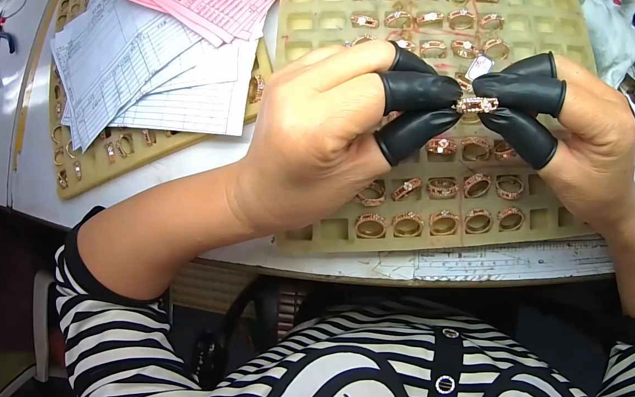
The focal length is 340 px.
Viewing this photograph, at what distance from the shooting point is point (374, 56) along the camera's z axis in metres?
0.13

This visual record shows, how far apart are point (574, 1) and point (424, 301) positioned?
1.251 ft

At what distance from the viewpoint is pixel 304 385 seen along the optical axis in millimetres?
197

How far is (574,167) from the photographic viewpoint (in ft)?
0.43

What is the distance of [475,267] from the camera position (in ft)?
0.76

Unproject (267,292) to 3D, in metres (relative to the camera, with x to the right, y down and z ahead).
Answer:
(-0.100, 0.184, 0.646)

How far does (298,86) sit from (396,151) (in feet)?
0.17

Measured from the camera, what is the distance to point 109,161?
268 mm

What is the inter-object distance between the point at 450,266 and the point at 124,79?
0.30 metres

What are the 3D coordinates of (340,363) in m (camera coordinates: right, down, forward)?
(0.012, 0.114, 0.215)

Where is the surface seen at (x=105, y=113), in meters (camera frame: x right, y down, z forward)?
(-0.187, -0.066, 0.247)

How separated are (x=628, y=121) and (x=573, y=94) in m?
0.03

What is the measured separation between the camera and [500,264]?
0.23 meters

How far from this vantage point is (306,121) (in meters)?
0.13

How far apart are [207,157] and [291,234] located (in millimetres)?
95

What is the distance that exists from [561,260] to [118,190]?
0.39m

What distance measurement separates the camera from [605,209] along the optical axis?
13.5 cm

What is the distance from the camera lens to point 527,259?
224 mm
